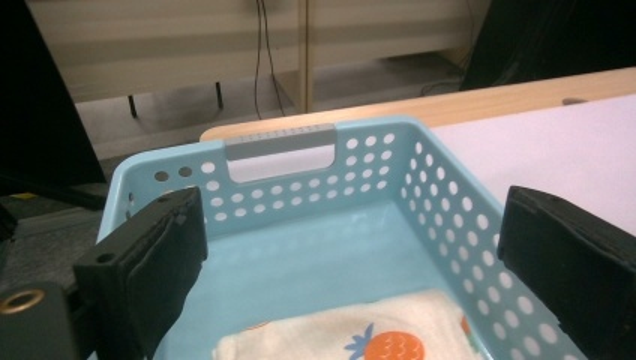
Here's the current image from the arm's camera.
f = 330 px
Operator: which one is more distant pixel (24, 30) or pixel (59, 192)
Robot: pixel (59, 192)
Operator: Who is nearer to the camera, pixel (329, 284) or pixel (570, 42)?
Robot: pixel (329, 284)
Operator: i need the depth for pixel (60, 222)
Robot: 1.057 metres
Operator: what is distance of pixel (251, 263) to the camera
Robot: 0.243 metres
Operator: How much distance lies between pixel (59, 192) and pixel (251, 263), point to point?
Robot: 1.083 metres
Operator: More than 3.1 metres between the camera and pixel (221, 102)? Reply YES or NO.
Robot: NO
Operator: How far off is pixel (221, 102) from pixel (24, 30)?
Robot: 0.902 metres
